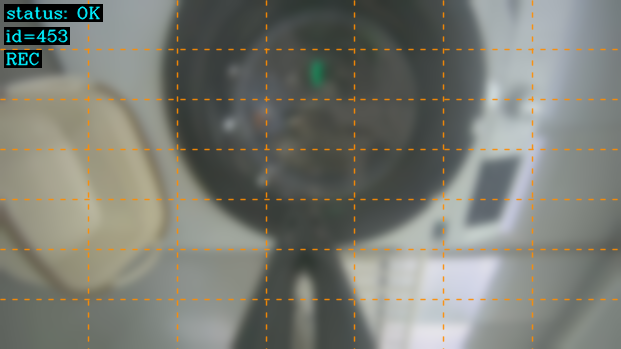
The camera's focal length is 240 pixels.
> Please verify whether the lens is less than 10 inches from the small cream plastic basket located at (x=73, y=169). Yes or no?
No
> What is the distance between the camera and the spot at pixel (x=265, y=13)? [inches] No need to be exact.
13 inches
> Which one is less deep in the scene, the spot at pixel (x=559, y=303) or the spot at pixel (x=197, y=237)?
The spot at pixel (x=197, y=237)
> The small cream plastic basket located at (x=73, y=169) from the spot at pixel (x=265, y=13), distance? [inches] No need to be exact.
18 inches
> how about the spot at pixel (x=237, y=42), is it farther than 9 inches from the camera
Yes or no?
Yes
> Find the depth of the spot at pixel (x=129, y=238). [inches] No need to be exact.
17 inches
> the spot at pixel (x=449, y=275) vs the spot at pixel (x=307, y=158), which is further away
The spot at pixel (x=449, y=275)
